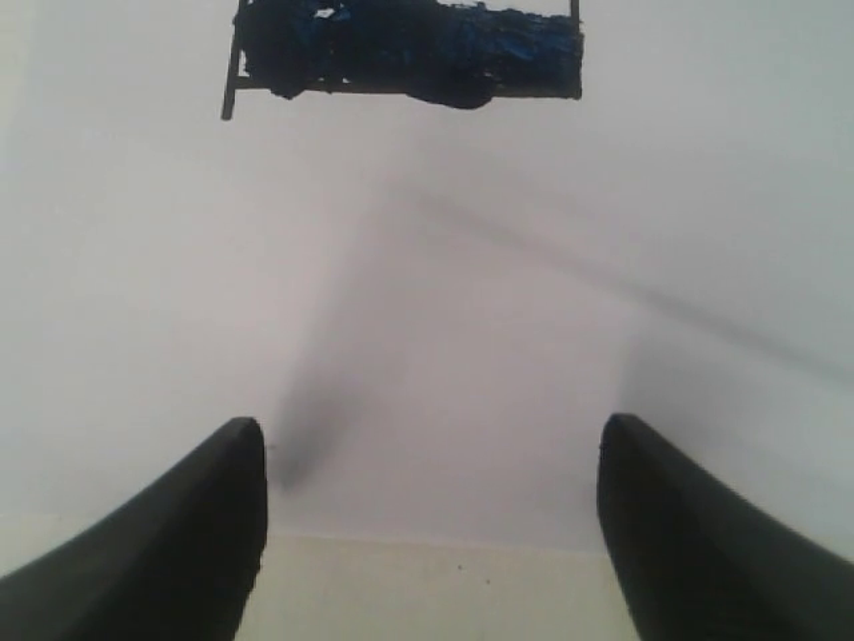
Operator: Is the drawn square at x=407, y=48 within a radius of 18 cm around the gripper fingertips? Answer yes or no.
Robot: Yes.
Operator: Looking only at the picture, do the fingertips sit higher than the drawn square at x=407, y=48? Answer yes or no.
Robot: No.
